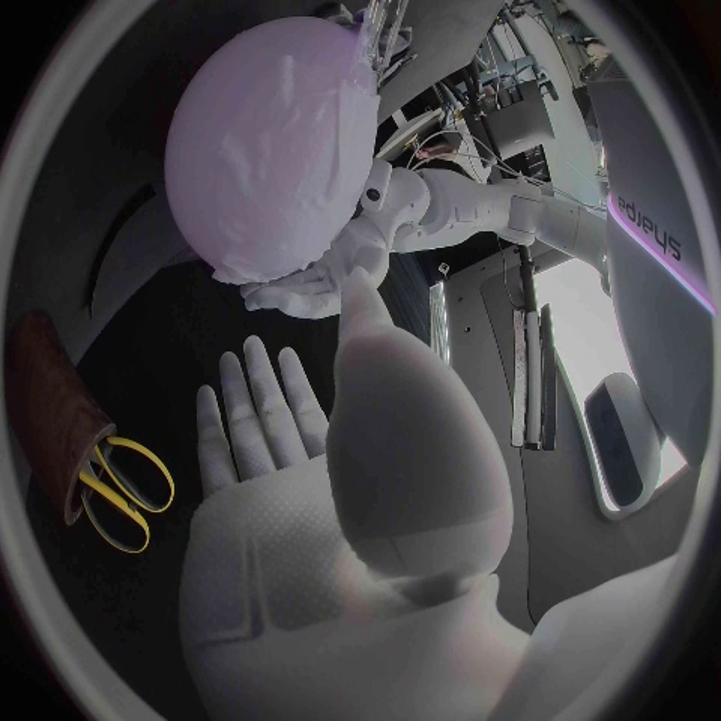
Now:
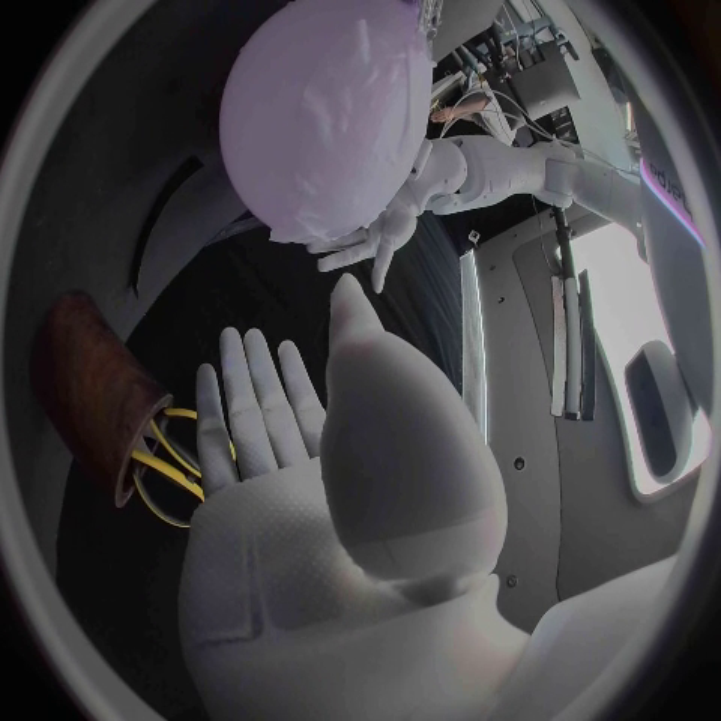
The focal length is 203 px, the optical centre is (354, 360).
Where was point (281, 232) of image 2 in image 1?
[217, 272]
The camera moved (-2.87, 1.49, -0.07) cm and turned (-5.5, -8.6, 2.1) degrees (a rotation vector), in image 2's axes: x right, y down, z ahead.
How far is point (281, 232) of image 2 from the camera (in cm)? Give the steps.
In image 1: (217, 272)
Lens distortion: too large to triangulate
Depth: about 13.0 cm
